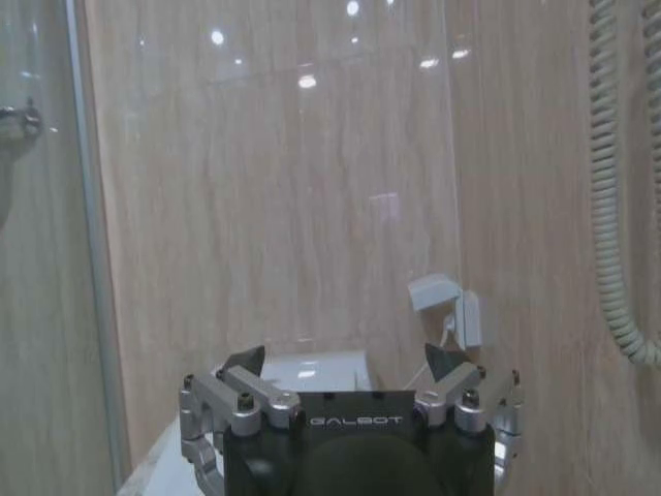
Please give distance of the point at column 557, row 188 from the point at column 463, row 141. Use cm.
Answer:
Just about 43.9 centimetres.
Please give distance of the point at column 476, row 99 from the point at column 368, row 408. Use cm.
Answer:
Just about 70.2 centimetres.
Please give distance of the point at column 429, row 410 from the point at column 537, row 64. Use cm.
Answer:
Just about 45.0 centimetres.
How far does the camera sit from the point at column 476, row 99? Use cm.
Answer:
Close to 70.9 centimetres.
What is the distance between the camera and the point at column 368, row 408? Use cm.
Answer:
Roughly 14.2 centimetres from the viewpoint.
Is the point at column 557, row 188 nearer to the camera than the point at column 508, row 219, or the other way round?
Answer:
The point at column 557, row 188 is the nearer one.
